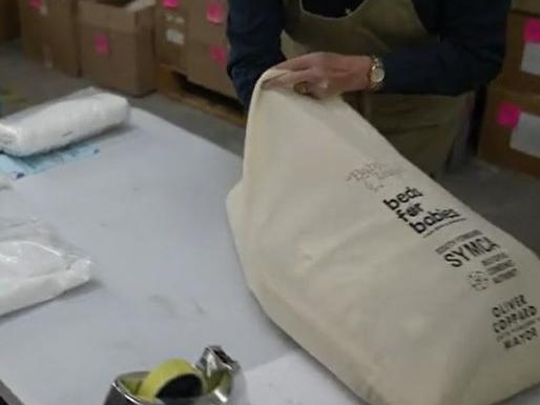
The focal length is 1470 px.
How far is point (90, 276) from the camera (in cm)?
232.3
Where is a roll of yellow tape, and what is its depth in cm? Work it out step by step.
Location: (172, 381)
Edge pixels: (138, 386), (204, 378)
Size in pixels = √((204 - 138)² + (386 - 378)²) = 66 px
Real size ≈ 9.0 cm
Distance from the camera = focal length · real size / size in pixels = 1470 · 9.0 / 66 = 200.5 cm
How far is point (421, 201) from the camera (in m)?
2.13
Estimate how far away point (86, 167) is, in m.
2.62
